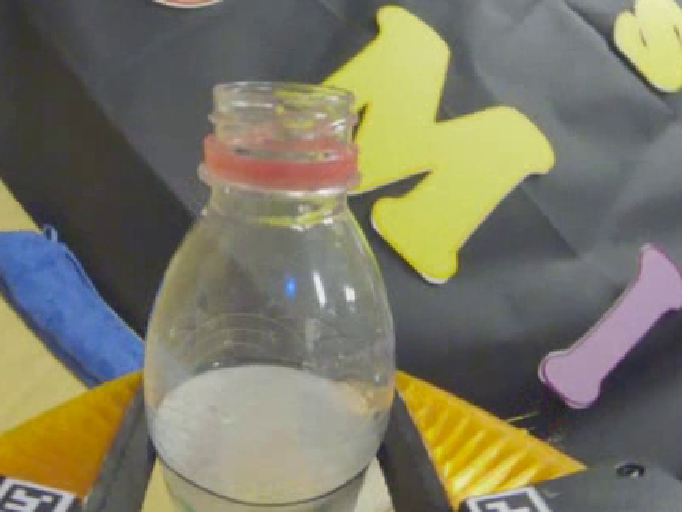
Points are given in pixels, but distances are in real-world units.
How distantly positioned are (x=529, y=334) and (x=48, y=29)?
0.857m

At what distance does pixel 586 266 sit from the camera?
726 millimetres

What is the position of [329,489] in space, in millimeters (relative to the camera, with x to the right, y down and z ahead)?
(-1, 65, 110)

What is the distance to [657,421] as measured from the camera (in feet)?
2.305

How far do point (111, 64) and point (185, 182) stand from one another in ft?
0.713

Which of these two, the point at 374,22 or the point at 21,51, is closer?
the point at 21,51

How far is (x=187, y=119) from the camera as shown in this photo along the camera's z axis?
0.607 meters

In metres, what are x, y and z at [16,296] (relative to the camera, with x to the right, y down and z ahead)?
(-0.282, 0.056, 0.382)

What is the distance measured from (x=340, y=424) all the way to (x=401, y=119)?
641 millimetres

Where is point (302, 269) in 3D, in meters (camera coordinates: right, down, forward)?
(-0.007, 0.003, 0.095)

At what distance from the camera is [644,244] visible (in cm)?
74.5

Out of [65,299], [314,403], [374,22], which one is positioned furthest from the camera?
[374,22]

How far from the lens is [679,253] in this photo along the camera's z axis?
2.458 ft

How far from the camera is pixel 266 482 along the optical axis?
0.104m

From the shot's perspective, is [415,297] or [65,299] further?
[415,297]

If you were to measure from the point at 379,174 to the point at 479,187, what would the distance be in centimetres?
15.2

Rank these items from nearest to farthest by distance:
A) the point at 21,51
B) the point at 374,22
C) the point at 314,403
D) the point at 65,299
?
the point at 314,403
the point at 65,299
the point at 21,51
the point at 374,22

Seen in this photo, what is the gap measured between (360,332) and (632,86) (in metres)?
0.960

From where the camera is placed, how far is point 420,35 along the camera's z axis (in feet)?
2.299

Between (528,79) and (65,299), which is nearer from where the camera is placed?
(65,299)

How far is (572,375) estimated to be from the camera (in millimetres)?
706

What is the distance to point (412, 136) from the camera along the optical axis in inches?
27.08

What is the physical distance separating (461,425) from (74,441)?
88 millimetres
